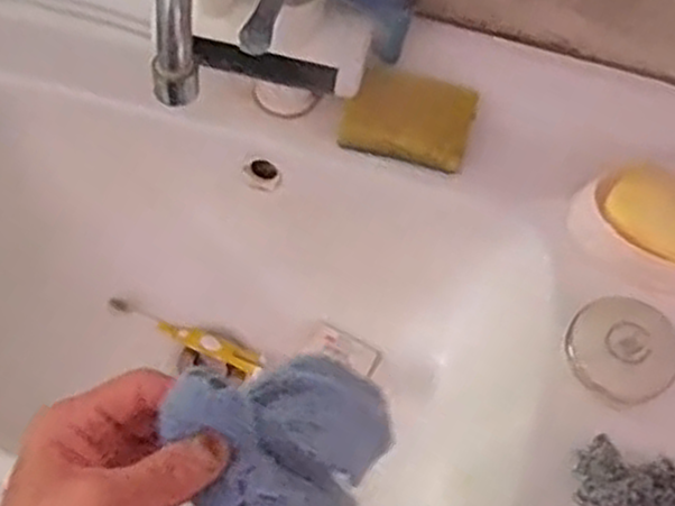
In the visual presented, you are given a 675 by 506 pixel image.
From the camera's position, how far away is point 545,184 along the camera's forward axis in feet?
2.38

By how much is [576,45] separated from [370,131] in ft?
0.52

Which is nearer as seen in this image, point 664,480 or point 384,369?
point 664,480

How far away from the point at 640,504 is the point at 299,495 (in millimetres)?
282

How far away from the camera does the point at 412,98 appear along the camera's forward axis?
647mm

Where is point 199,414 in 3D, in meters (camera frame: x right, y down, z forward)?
(-0.057, 0.066, 0.341)

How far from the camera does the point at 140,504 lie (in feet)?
1.07

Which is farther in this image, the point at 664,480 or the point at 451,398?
the point at 451,398

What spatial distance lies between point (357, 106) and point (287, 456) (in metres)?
0.36

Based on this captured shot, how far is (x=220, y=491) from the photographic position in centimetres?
34.7

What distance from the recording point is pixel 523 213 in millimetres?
661

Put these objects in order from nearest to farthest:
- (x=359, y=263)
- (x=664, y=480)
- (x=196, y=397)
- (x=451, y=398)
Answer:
(x=196, y=397)
(x=664, y=480)
(x=451, y=398)
(x=359, y=263)

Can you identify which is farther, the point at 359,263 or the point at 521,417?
the point at 359,263

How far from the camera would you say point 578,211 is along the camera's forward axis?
2.103ft

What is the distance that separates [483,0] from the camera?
25.47 inches

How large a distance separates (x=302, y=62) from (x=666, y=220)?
27.3 centimetres

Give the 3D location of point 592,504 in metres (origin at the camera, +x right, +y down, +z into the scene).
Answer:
(0.158, 0.158, 0.541)

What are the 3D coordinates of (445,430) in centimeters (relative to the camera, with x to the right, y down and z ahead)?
(8.0, 13.5, 65.0)

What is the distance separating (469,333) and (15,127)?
0.39 m

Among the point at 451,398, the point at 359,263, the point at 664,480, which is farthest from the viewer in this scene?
the point at 359,263

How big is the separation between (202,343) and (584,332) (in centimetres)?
30.1

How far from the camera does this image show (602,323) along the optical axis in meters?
0.58

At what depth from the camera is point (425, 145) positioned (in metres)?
0.65
